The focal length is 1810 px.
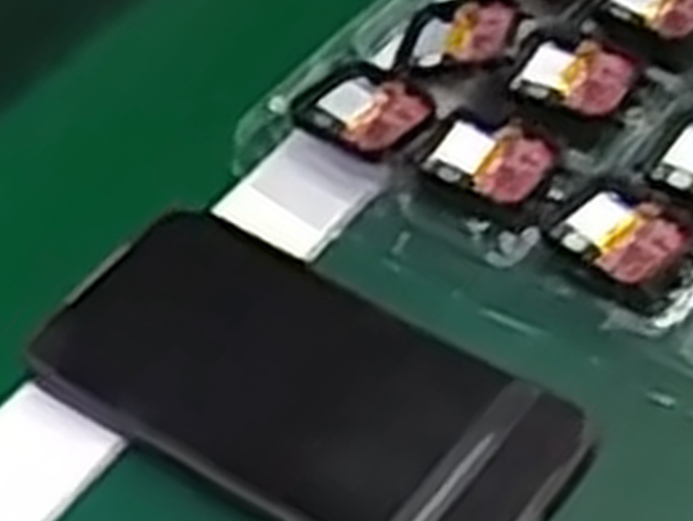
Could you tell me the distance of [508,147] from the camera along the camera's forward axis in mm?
586

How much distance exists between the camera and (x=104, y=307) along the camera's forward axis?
55.5 centimetres

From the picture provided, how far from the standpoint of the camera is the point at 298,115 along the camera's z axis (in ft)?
2.02

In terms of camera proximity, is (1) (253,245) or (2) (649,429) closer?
(2) (649,429)

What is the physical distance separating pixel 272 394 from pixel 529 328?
0.08 m

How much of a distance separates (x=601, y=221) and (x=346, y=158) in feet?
0.30

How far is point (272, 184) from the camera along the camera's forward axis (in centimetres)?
60.1

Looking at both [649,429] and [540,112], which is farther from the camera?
[540,112]

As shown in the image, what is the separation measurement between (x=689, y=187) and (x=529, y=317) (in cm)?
6.9

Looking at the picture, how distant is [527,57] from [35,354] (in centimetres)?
19.1

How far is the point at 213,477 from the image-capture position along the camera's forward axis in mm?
520

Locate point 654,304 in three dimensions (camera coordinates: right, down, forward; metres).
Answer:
(0.092, 0.013, 0.540)

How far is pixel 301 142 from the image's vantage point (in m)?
0.61

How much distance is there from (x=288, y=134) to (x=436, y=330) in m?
0.10

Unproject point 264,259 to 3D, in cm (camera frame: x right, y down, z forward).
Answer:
(-2.5, 0.0, 57.0)

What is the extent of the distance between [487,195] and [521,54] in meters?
0.07

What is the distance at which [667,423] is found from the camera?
0.52 meters

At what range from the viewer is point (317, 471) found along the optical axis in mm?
514

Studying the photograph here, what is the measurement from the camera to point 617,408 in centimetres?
52.6

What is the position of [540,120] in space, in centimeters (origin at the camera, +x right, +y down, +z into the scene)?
(6.4, -4.6, 59.7)
